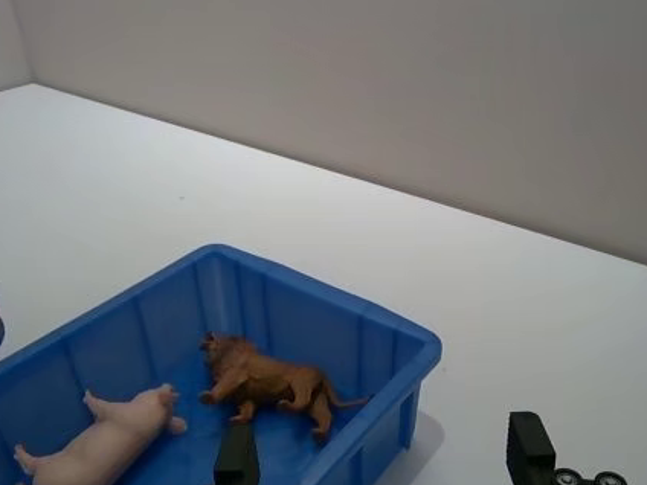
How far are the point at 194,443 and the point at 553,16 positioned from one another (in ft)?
1.377

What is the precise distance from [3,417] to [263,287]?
159 mm

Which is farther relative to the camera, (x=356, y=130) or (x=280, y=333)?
(x=356, y=130)

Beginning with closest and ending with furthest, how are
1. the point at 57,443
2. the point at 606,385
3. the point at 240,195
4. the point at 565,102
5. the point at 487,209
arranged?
the point at 57,443 < the point at 606,385 < the point at 565,102 < the point at 487,209 < the point at 240,195

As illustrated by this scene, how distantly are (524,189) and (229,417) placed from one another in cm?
34.9

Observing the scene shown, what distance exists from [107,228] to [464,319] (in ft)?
1.130

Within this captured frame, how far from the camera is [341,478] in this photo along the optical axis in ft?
0.914

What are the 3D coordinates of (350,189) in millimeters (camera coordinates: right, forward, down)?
(29, 629, -54)

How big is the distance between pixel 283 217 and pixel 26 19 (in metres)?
0.568

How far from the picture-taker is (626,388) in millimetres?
384

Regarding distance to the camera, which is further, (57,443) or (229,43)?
(229,43)

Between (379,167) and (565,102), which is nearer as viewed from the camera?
(565,102)

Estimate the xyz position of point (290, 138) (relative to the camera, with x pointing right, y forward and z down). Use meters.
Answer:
(-0.036, 0.696, -0.118)

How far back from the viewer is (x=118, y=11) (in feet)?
2.538

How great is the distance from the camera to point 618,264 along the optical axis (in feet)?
1.658

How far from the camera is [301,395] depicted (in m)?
0.353

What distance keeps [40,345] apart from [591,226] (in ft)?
1.478

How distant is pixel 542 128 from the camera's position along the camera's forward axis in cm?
52.5

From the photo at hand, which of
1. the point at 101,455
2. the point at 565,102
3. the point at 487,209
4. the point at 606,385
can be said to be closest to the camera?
the point at 101,455

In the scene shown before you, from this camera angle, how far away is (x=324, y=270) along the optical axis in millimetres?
512

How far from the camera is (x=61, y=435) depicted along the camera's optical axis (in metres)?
0.343

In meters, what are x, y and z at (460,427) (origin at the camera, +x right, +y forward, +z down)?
(0.084, 0.360, 0.115)

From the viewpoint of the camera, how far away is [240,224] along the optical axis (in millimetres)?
578
